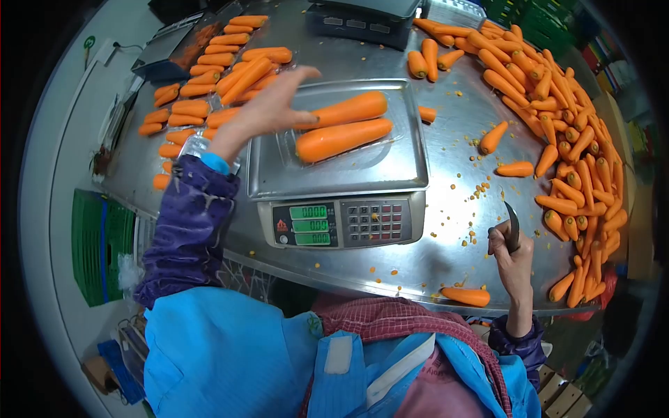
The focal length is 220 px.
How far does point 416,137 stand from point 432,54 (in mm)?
357

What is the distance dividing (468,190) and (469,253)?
153 mm

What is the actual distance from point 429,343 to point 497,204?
44.4 cm

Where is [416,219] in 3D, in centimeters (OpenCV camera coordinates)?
(14.9, 1.3, 40.8)

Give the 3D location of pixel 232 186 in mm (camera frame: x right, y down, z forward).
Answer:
(-126, -31, 227)

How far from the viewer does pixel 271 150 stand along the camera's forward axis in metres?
0.388

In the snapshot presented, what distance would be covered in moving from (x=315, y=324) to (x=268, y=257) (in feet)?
1.087

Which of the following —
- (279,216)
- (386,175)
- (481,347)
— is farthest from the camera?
(279,216)

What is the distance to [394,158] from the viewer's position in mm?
366

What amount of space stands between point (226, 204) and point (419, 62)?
1.917 ft

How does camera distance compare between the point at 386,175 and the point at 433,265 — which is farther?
the point at 433,265

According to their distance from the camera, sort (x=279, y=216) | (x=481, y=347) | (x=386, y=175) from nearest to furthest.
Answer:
(x=481, y=347)
(x=386, y=175)
(x=279, y=216)

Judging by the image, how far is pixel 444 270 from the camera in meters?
0.452

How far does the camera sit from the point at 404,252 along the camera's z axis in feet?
1.503

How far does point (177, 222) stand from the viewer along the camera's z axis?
182 millimetres

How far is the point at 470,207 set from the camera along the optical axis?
17.87 inches

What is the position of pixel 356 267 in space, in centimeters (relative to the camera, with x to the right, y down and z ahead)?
(3.5, 12.0, 46.8)

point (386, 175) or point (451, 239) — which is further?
point (451, 239)

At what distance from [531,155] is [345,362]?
0.728 m

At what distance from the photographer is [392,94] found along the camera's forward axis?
0.380 meters

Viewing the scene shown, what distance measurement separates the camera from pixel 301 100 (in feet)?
1.294

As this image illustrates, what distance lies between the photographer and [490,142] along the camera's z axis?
1.405 ft

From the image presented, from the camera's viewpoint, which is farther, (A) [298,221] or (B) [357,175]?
(A) [298,221]
